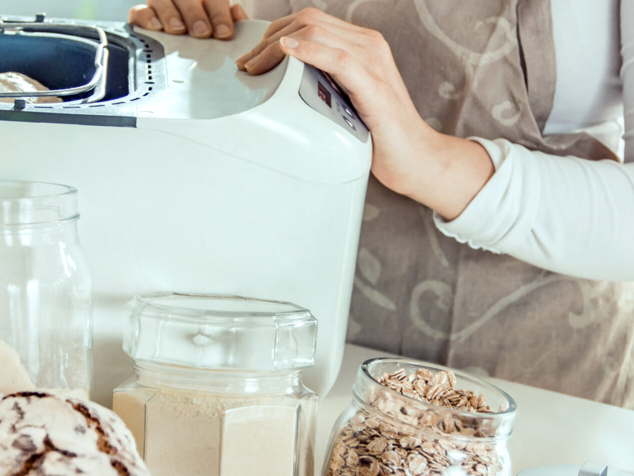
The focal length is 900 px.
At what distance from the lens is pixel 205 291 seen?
27.9 inches

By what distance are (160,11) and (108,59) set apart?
0.13 metres

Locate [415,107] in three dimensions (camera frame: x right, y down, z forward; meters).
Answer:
(0.11, -0.14, 1.00)

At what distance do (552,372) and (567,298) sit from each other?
0.09 m

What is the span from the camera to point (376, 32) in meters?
0.85

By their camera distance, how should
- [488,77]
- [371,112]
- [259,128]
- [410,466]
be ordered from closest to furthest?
[410,466] → [259,128] → [371,112] → [488,77]

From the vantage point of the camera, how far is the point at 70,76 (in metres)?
0.90

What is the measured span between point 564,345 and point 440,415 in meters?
0.52

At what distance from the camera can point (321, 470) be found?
0.68 meters

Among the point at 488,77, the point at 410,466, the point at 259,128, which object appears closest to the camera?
the point at 410,466

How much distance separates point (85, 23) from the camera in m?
0.94

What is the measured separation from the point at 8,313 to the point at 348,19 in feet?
1.89

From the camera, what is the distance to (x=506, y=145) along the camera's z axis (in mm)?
894

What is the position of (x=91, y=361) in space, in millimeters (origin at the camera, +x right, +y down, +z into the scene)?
(-171, 94, 672)

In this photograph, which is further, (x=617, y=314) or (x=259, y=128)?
(x=617, y=314)

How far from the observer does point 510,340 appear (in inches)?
41.6

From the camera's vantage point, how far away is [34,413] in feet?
1.51

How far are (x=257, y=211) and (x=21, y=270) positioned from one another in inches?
7.1

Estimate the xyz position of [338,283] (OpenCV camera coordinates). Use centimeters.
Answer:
(2, 4, 74)

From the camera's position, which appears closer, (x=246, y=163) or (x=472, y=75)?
(x=246, y=163)

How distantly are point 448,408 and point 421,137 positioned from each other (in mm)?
339

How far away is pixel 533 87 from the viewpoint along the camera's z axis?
1004mm
